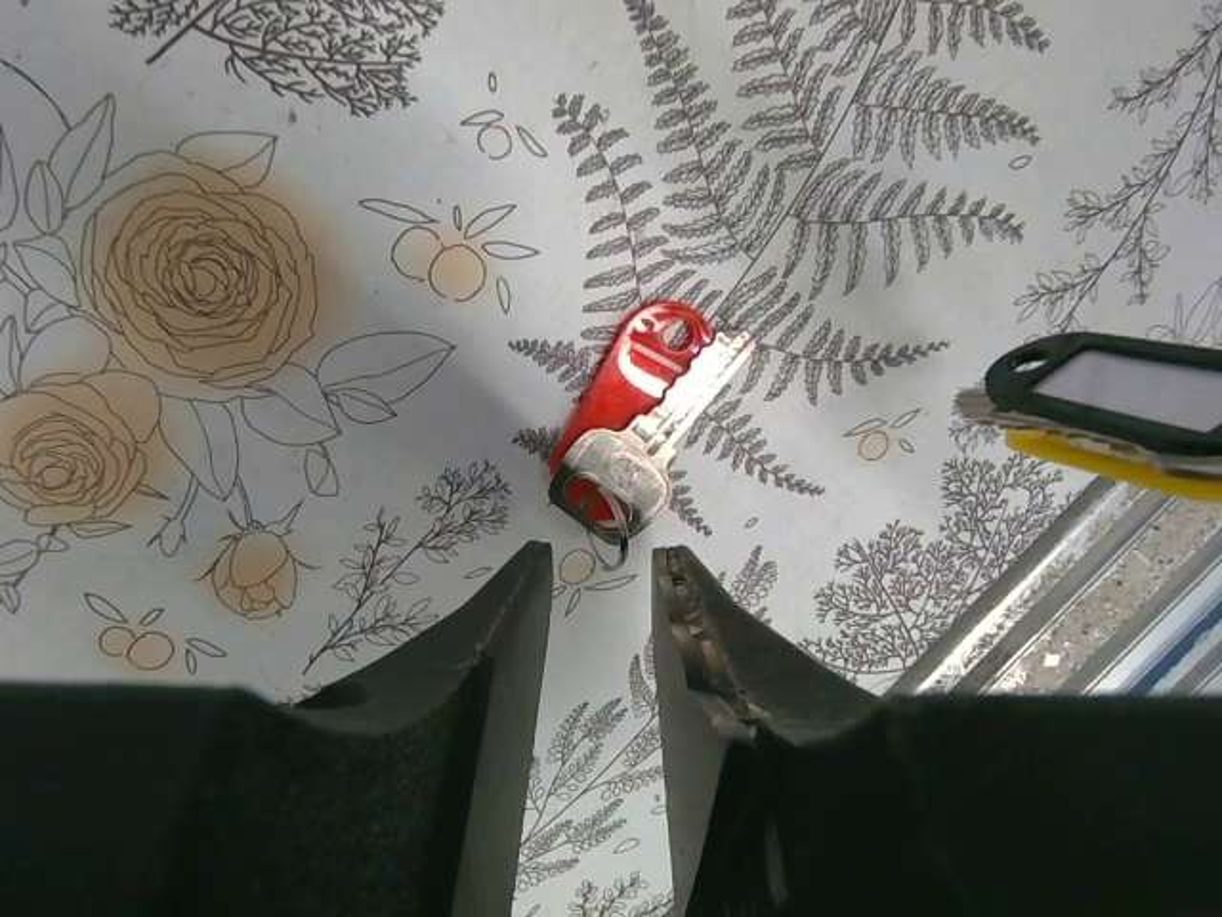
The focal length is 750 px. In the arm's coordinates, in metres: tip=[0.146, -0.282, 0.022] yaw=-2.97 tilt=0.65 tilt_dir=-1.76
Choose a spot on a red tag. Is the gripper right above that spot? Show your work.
Red tag: pixel (663, 335)
Going straight down, the gripper lands at: (582, 539)
Offset right in the picture: about 0.017 m
Offset up in the picture: about 0.044 m
Picture right, in the arm's axes = (cos(yaw), sin(yaw)) = (cos(-2.97), sin(-2.97)) = (-0.985, -0.171)
Picture up, in the arm's axes = (-sin(yaw), cos(yaw)) = (0.171, -0.985)
Move = offset right * picture right + offset up * picture up = 0.017 * (-0.985, -0.171) + 0.044 * (0.171, -0.985) = (-0.009, -0.046) m
Goal = tip + move = (0.146, -0.282) + (-0.009, -0.046) = (0.137, -0.328) m
Length of the move = sqrt((-0.009)^2 + (-0.046)^2) = 0.047 m
Lined up (within 0.02 m)? 0.047 >= 0.02, so no
